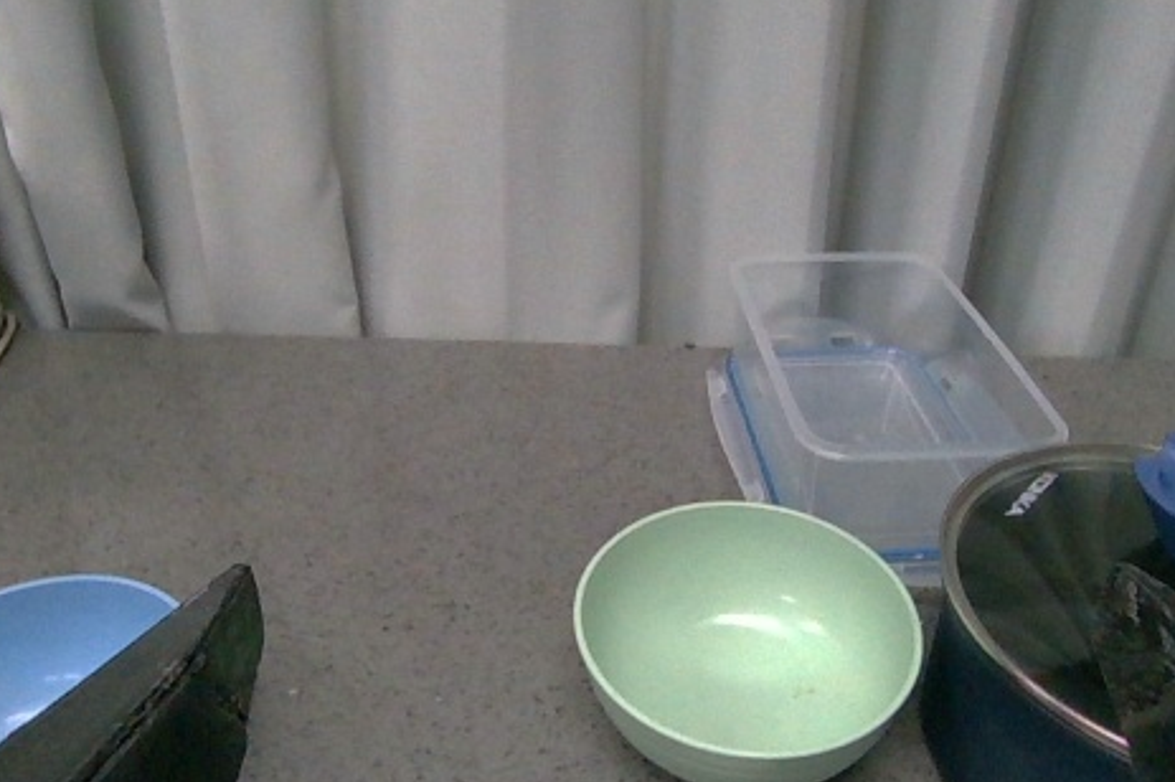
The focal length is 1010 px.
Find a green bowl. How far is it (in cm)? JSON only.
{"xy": [747, 636], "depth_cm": 44.1}
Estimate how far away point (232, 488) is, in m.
0.557
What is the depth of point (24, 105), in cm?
58.7
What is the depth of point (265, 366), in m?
0.670
